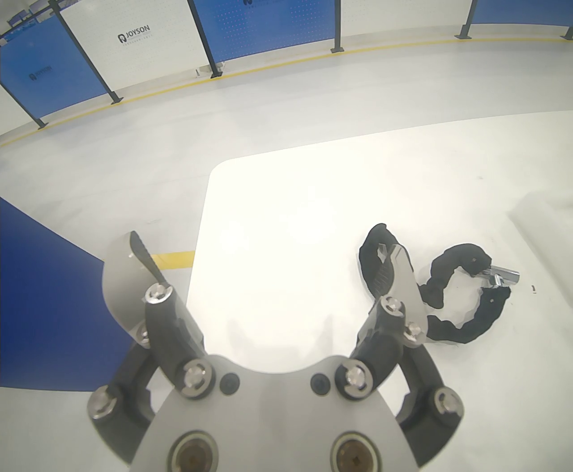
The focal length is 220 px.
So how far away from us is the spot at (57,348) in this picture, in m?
Approx. 0.554 m
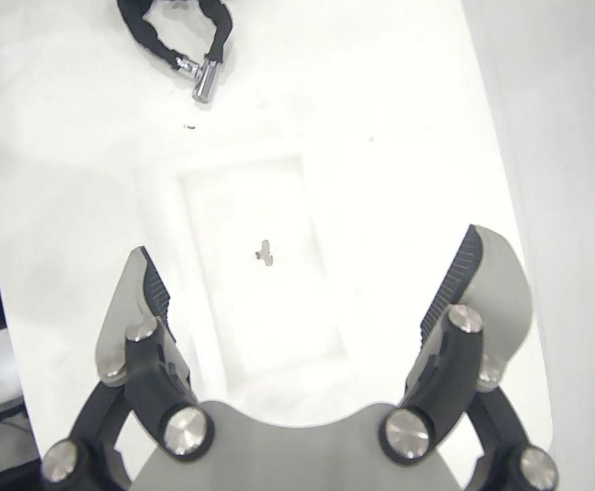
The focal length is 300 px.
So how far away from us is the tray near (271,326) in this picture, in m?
Approx. 0.320 m
